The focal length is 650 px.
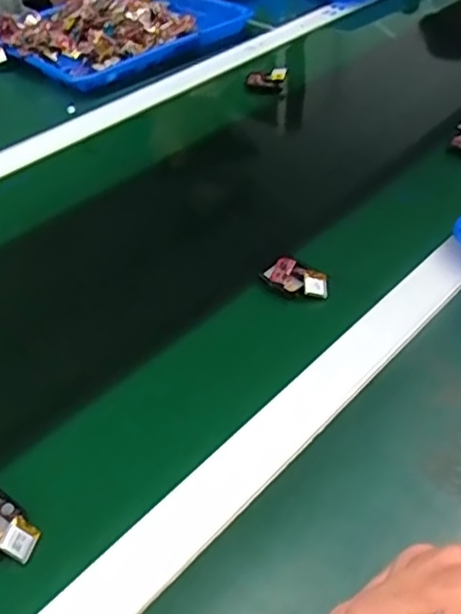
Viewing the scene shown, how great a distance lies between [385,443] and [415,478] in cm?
2.9

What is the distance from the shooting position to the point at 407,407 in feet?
1.481

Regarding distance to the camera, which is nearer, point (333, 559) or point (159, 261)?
point (333, 559)

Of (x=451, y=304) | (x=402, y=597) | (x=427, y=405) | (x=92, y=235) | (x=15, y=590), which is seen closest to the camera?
(x=402, y=597)

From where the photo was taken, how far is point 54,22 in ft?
2.938

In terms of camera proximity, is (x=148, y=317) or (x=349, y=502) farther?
(x=148, y=317)

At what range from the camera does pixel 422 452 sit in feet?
1.410

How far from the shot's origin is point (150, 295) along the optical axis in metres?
1.443

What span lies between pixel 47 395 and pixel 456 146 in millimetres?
1056

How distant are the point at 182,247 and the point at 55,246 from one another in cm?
27.6

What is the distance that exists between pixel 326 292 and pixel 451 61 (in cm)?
173.9

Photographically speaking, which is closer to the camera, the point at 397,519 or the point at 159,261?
the point at 397,519

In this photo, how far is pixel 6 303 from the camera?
4.457 feet

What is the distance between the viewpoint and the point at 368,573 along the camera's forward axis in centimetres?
38.7

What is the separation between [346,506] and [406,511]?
0.038m

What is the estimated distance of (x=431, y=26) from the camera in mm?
1745

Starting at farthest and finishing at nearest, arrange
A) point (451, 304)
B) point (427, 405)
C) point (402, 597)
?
point (451, 304)
point (427, 405)
point (402, 597)

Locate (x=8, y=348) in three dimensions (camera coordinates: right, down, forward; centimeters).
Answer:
(-48.9, 9.2, 140.3)

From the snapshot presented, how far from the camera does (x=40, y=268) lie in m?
1.352

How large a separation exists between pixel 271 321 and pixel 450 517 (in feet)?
0.726

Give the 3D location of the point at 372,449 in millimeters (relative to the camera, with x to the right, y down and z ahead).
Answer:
(94, 95, 433)

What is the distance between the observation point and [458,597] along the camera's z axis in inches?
9.62

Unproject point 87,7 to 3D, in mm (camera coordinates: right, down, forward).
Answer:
(-199, -416, 902)
